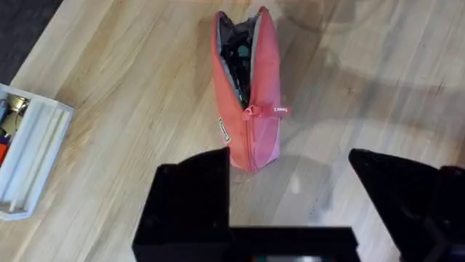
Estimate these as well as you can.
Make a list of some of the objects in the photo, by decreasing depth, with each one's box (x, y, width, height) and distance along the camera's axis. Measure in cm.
- white wooden tray: [0, 84, 73, 137], 41.6 cm
- pink pencil case: [211, 7, 77, 165], 41.2 cm

